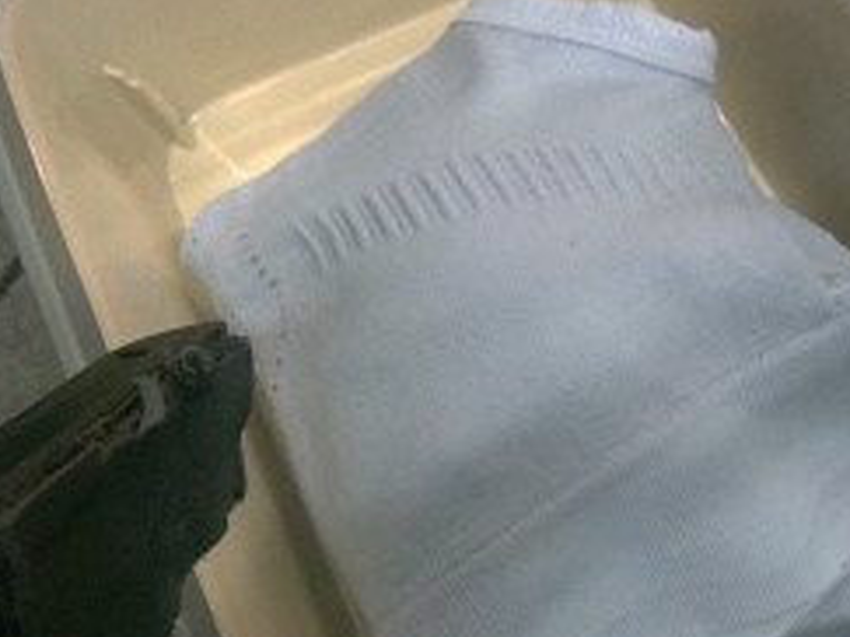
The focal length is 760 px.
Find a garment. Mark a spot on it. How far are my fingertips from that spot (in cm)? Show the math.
Where the fingertips would meet: at (607, 376), depth ≈ 11.4 cm
Garment: at (617, 432), depth ≈ 16.9 cm
Ahead = object depth - fingertip depth = 16.9 - 11.4 = 5.5 cm
Right of the fingertips ≈ 0.7 cm
Down from the fingertips ≈ 1.6 cm
Distance = √(ahead² + right² + down²) = √(5.5² + 0.7² + 1.6²) = 5.8 cm
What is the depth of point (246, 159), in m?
0.246
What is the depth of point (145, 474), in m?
0.070
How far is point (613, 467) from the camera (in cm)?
16.9
